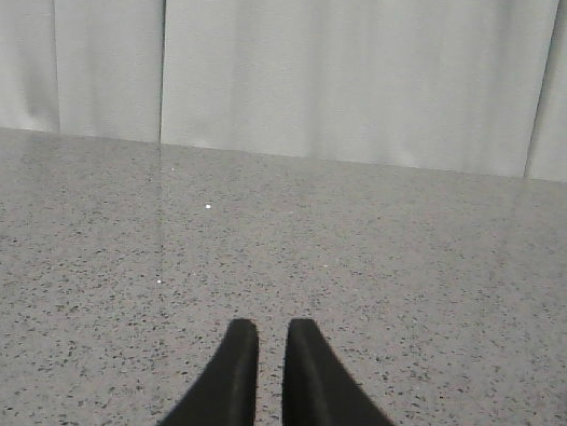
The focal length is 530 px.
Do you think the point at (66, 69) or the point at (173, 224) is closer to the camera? point at (173, 224)
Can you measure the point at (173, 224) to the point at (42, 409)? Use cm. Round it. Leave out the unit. 20
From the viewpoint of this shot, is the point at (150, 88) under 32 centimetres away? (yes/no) No.
